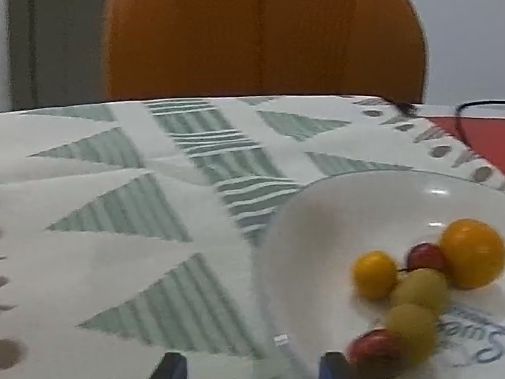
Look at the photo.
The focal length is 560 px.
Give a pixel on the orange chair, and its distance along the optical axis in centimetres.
<261, 8>, 71.9 centimetres

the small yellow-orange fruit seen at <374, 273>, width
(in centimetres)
2.2 centimetres

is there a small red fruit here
yes

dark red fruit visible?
yes

